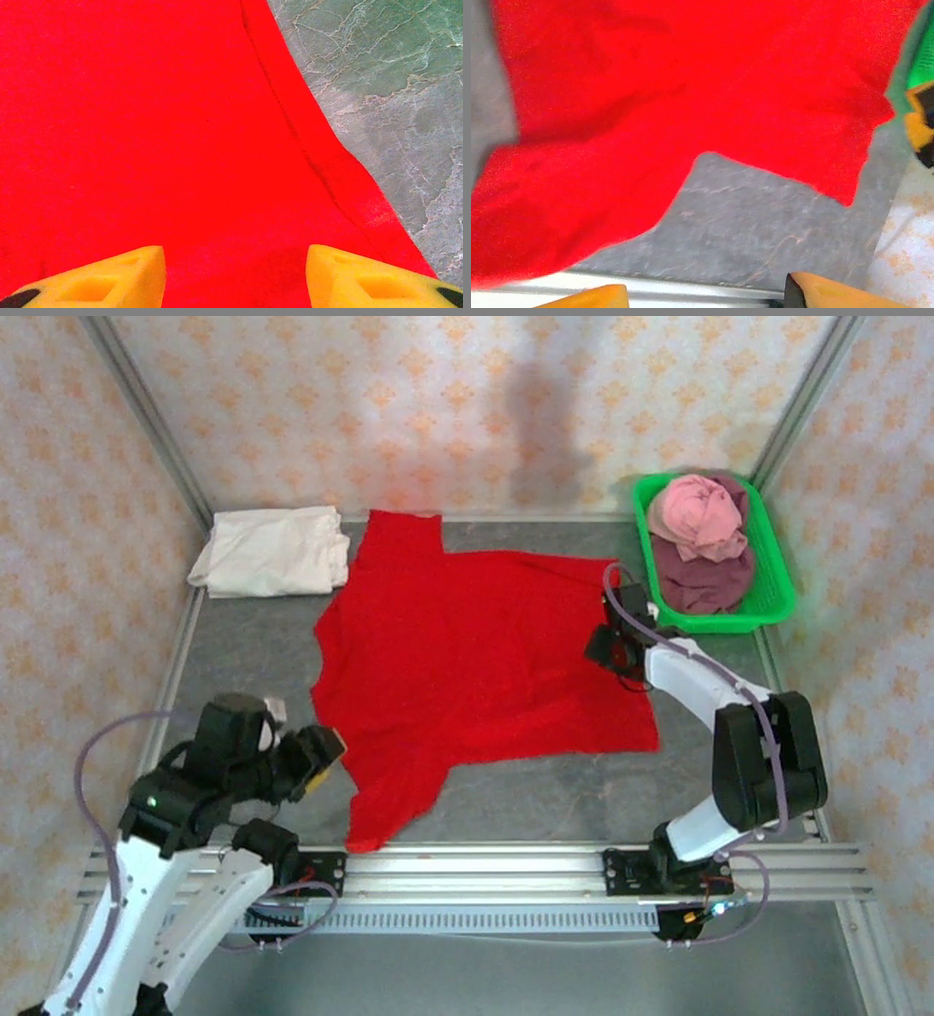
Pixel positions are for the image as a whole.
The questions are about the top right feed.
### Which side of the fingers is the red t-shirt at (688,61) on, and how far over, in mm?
16mm left.

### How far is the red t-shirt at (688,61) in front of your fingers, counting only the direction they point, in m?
Approximately 0.229m.

